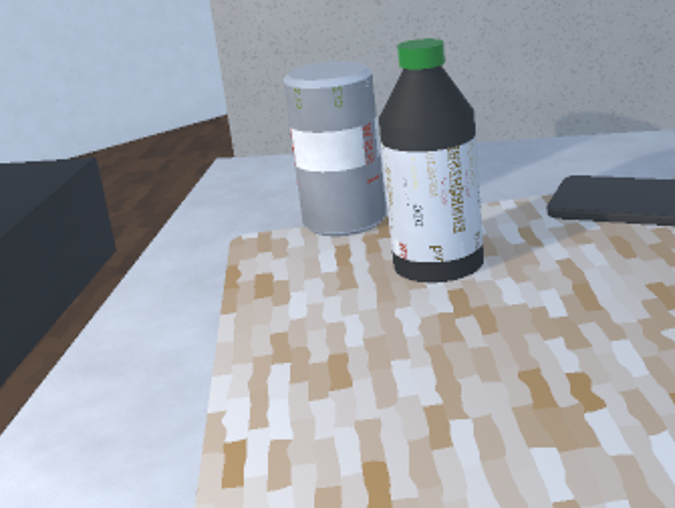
The z-distance from the camera to the surface at <321, 176> is 692 mm.
The can located at <335, 148> sits 680 mm from the camera.
The depth of the bottle located at <430, 170> is 589 mm.
The surface at <47, 351> has a depth from the camera of 2162 mm.
